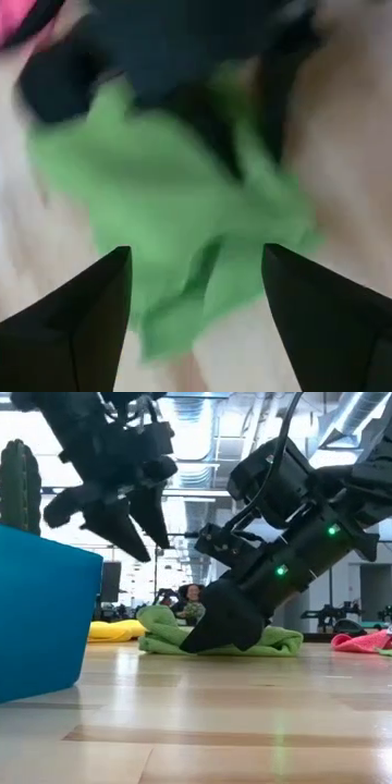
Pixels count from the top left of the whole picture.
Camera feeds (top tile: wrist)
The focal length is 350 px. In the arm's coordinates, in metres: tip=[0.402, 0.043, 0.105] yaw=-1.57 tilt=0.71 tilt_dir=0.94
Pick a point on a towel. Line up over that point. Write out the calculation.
Towel: at (181, 207)
Spot straight below the gripper: (290, 240)
Error right in the picture ≈ -0.068 m
Error up in the picture ≈ 0.020 m
Picture right, in the arm's axes = (cos(yaw), sin(yaw)) = (cos(-1.57), sin(-1.57)) = (0.001, -1.000)
Picture up, in the arm's axes = (-sin(yaw), cos(yaw)) = (1.000, 0.001)
Move = error right · picture right + error up · picture up = -0.068 · (0.001, -1.000) + 0.020 · (1.000, 0.001) = (0.020, 0.068) m
Target = tip + move = (0.402, 0.043) + (0.020, 0.068) = (0.422, 0.111) m
Length of the move = √(0.020² + 0.068²) = 0.071 m
Lined up to begin with (within 0.02 m)? 0.071 ≥ 0.02, so no
